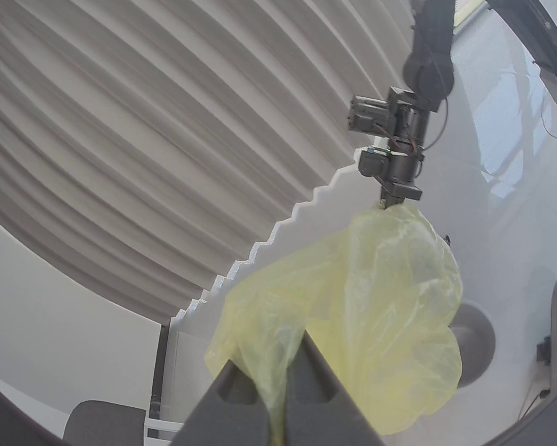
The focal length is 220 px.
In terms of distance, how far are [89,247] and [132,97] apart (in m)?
1.160

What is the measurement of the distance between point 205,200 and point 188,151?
327 mm

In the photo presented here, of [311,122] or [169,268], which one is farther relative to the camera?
[169,268]

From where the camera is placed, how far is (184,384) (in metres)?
1.360

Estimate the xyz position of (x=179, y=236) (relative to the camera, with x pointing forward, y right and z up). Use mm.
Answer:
(1486, -715, -108)

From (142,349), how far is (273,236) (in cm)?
158.3

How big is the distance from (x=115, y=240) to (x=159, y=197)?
1.781ft

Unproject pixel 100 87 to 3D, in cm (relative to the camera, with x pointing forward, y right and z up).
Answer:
(84.8, -99.1, 73.4)

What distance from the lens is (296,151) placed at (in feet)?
4.164

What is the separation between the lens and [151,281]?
1634mm

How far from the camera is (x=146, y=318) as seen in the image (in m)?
1.865

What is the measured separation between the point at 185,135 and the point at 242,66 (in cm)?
48.4

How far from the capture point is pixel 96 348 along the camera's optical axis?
128.1cm

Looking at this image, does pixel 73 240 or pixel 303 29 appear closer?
pixel 303 29

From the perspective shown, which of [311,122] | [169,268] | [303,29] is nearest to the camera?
[303,29]

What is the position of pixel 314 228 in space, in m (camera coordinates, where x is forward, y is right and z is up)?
(1.350, 0.220, -0.033)

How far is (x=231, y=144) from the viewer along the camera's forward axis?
1204 millimetres

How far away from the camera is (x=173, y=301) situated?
180.3 cm

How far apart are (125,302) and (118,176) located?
1.266m

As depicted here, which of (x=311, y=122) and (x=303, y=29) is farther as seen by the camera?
(x=311, y=122)

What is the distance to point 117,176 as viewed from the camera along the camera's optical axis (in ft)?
3.656

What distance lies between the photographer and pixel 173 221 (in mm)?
1421

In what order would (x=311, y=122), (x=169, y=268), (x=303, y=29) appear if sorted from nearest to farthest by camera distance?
(x=303, y=29), (x=311, y=122), (x=169, y=268)
